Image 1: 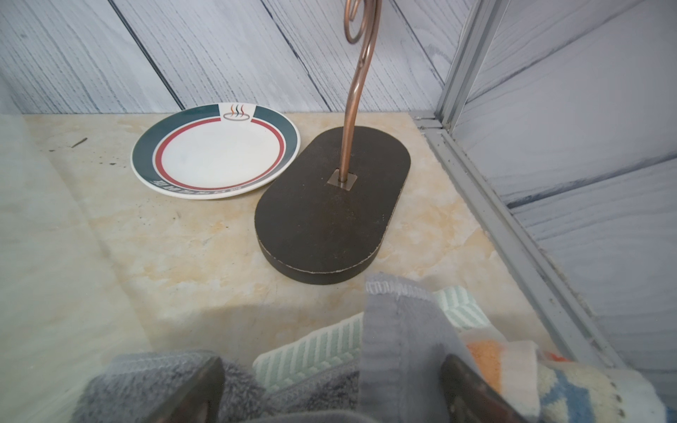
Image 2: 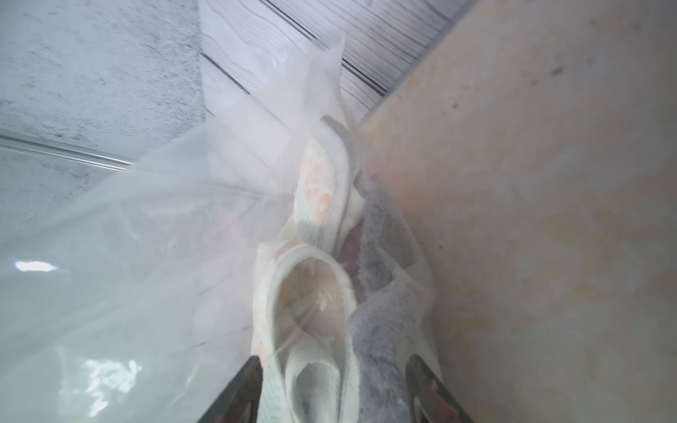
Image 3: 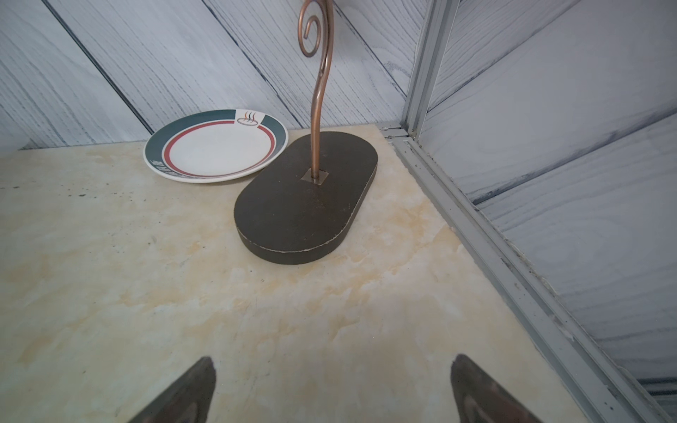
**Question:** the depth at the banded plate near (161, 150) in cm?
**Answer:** Looks like 27.8 cm.

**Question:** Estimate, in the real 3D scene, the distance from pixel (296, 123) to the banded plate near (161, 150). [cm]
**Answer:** Around 18.9 cm.

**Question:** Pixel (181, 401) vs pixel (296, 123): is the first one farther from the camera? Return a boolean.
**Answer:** false

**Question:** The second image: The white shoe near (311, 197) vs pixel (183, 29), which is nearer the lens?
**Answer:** The white shoe near (311, 197).

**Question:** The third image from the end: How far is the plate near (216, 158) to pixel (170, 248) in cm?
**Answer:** That's roughly 10.2 cm.

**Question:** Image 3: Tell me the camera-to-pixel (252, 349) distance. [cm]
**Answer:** 16.1 cm, roughly.

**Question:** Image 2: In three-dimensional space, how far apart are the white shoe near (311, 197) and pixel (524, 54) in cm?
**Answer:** That's roughly 17.4 cm.

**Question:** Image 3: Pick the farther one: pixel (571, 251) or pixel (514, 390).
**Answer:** The farther one is pixel (571, 251).

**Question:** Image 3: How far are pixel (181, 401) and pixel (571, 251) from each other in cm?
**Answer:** My estimate is 31.1 cm.

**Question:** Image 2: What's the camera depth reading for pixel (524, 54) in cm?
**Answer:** Pixel (524, 54) sits about 16.3 cm away.

